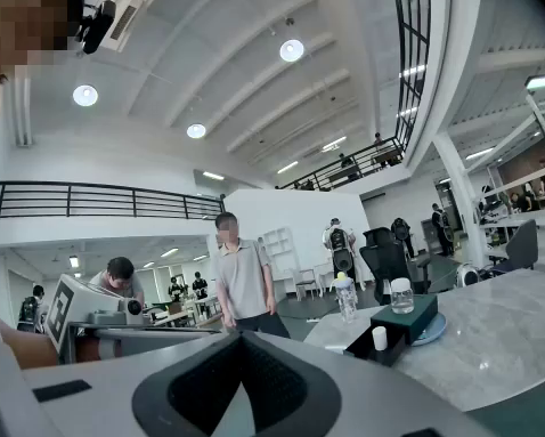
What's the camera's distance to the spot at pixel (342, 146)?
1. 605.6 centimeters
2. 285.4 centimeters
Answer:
1
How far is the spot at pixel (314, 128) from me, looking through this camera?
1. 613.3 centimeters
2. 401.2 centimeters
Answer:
1
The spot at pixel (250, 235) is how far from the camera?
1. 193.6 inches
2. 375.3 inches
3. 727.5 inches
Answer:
1
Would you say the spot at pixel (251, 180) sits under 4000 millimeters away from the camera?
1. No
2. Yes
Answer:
1
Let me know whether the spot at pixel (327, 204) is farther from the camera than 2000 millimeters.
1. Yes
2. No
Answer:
1
